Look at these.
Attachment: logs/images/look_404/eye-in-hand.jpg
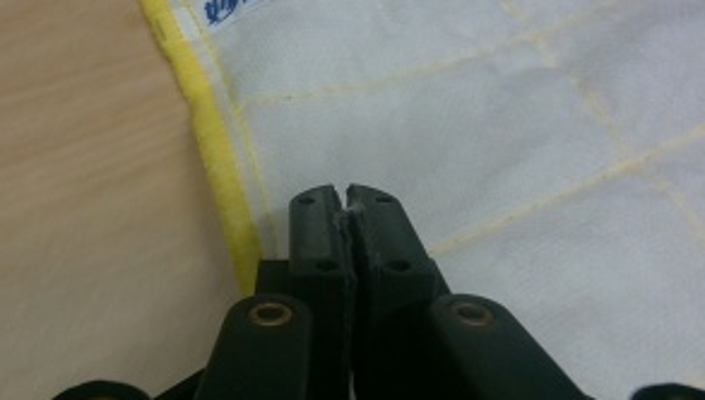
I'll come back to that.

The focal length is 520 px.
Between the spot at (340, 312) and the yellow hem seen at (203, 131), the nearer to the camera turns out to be the spot at (340, 312).
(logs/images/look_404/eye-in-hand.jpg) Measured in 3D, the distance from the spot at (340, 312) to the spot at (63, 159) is 8 centimetres.
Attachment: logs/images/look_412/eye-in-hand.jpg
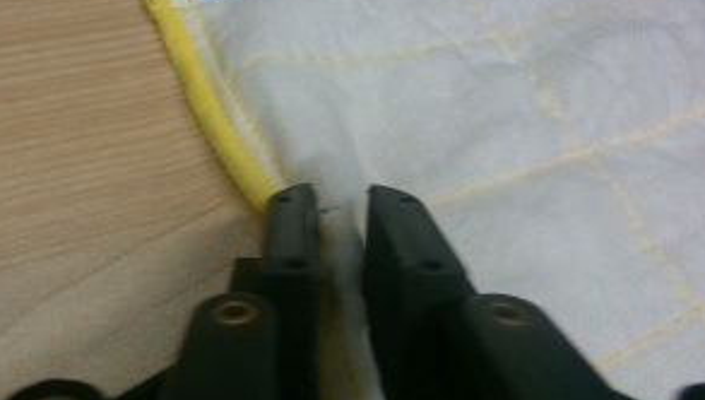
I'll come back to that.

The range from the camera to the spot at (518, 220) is 13 centimetres.
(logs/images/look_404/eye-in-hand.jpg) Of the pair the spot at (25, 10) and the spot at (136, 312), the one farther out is the spot at (25, 10).
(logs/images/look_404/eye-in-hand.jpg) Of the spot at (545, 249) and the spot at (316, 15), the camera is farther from the spot at (316, 15).
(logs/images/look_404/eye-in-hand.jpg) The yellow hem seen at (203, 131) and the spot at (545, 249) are 8 centimetres apart.
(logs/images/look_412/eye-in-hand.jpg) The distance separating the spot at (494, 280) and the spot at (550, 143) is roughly 6 centimetres.
